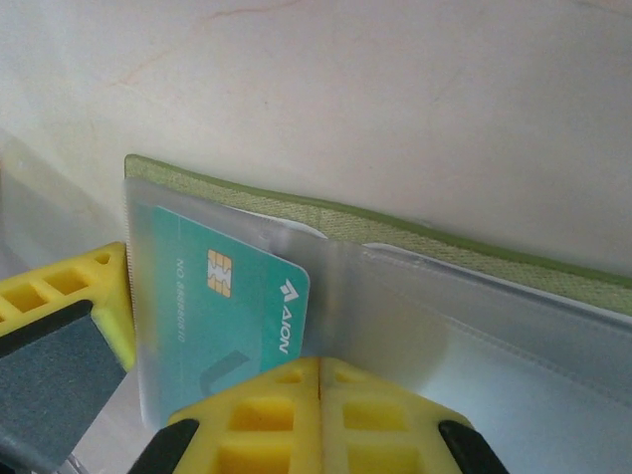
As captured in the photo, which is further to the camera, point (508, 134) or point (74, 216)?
point (74, 216)

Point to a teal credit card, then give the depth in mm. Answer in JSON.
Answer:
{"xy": [221, 307], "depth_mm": 110}

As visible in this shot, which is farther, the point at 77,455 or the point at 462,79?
the point at 77,455

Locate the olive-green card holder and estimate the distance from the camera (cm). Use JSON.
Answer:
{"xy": [465, 255], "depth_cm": 7.4}

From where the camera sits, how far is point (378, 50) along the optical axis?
7.5 cm

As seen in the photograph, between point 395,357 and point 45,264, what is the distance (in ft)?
0.552

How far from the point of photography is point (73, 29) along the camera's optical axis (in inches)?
4.80

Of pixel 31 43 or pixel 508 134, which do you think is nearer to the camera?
pixel 508 134

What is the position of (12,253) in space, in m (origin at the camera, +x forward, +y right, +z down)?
(0.195, -0.154, 0.008)

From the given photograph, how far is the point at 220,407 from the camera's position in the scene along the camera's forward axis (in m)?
0.068

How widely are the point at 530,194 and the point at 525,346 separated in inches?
1.11

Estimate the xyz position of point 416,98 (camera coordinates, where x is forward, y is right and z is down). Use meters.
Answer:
(0.073, 0.019, -0.026)

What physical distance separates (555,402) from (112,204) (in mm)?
138

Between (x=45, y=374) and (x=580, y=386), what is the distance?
0.121 m

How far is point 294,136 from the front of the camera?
3.53 inches

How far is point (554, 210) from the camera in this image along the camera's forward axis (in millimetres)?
66

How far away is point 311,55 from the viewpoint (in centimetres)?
8.2

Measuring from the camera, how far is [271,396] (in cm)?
7.2

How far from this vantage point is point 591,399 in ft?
0.222
